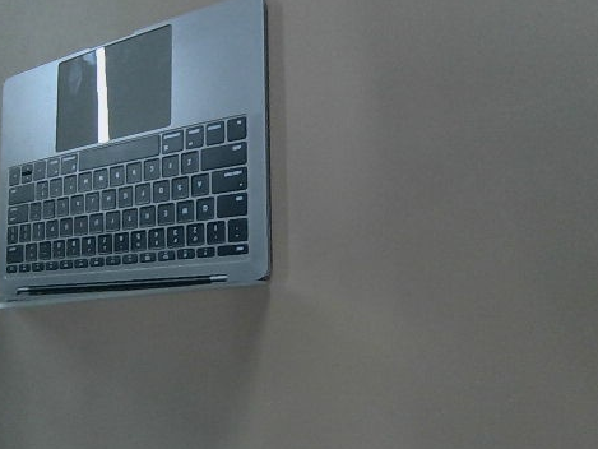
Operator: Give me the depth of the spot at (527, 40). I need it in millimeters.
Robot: 345 millimeters.
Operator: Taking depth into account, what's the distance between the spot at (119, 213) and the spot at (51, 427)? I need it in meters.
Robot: 0.200 meters.
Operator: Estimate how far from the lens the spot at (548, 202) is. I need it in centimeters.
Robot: 32.9 centimeters.
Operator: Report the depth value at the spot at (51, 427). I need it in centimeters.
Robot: 49.9 centimeters.
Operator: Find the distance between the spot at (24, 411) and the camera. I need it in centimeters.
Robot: 51.8 centimeters.
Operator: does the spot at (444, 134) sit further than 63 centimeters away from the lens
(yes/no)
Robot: No.
